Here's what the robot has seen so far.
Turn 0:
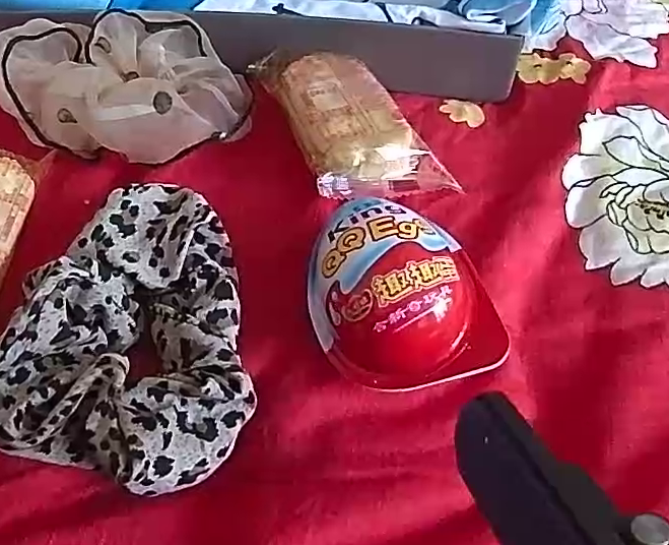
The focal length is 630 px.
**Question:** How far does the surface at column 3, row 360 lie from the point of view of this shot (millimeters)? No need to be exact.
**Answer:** In camera coordinates, the surface at column 3, row 360 has a depth of 150 mm.

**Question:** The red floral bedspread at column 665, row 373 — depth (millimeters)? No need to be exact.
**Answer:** The red floral bedspread at column 665, row 373 lies at roughly 198 mm from the camera.

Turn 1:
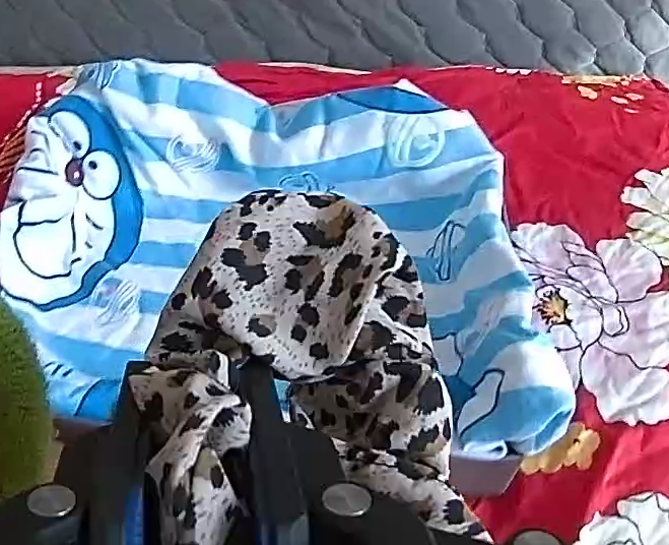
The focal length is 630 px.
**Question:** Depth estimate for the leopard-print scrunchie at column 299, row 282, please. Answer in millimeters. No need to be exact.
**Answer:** In camera coordinates, the leopard-print scrunchie at column 299, row 282 has a depth of 121 mm.

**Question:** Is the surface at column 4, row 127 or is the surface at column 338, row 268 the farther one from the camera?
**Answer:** In this photo, of the surface at column 4, row 127 and the surface at column 338, row 268, the more distant one is the surface at column 4, row 127.

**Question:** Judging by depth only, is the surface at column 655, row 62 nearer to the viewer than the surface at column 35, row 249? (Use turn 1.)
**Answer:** no

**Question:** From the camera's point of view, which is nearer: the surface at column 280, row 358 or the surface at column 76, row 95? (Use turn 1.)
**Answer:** Between the surface at column 280, row 358 and the surface at column 76, row 95, the one more in the foreground is the surface at column 280, row 358.

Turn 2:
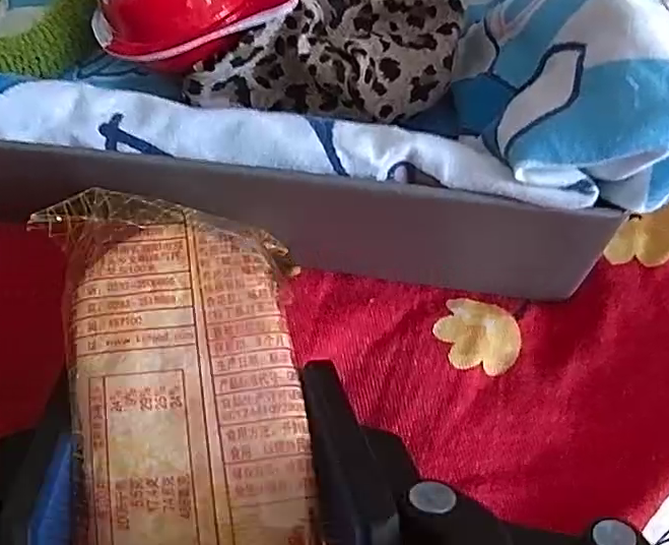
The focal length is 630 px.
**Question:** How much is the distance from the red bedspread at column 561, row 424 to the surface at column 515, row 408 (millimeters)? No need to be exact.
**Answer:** Going straight from the red bedspread at column 561, row 424 to the surface at column 515, row 408 covers 12 mm.

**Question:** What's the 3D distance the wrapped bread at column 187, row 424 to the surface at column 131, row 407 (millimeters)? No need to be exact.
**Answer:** The Euclidean distance from the wrapped bread at column 187, row 424 to the surface at column 131, row 407 measures 9 mm.

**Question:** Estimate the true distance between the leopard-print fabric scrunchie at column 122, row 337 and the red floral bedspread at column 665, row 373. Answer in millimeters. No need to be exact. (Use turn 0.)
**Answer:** The leopard-print fabric scrunchie at column 122, row 337 and the red floral bedspread at column 665, row 373 are 185 mm apart.

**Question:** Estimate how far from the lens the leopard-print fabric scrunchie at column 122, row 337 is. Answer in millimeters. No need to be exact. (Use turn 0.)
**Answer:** The leopard-print fabric scrunchie at column 122, row 337 is at a depth of 182 mm.

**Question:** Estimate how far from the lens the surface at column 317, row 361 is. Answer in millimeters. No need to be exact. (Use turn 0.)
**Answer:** The depth at the surface at column 317, row 361 is 203 mm.

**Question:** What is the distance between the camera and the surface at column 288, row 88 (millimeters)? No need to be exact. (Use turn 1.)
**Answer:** The photo places the surface at column 288, row 88 at a depth of 518 mm.

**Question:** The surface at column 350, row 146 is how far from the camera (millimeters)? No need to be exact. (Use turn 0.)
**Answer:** The z-distance from the camera to the surface at column 350, row 146 is 220 mm.

